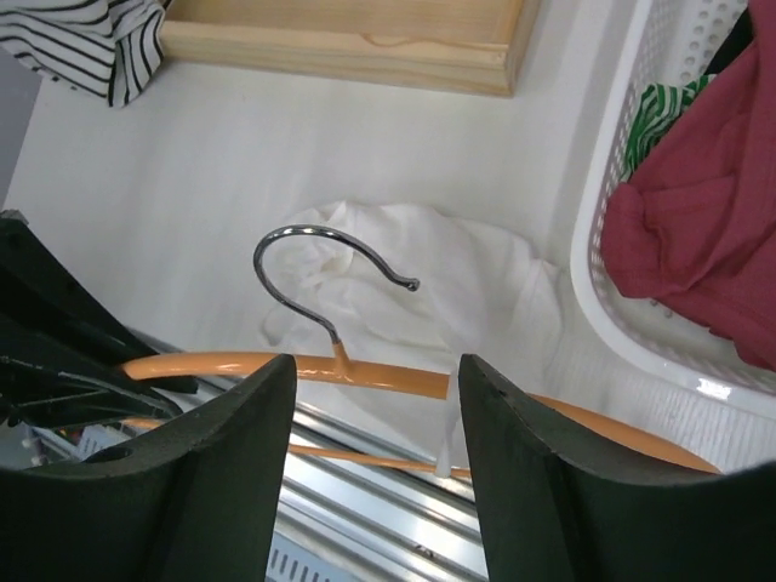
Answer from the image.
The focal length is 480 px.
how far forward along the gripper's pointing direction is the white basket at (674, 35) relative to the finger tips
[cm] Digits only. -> 29
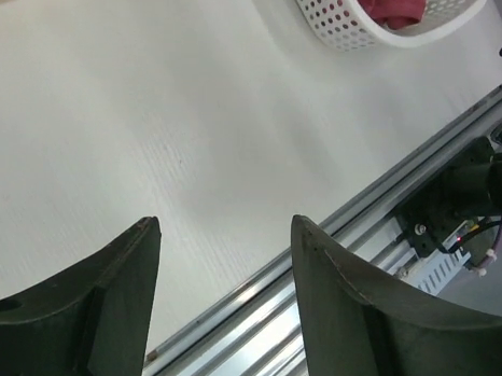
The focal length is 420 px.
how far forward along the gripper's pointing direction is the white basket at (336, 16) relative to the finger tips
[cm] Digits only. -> 30
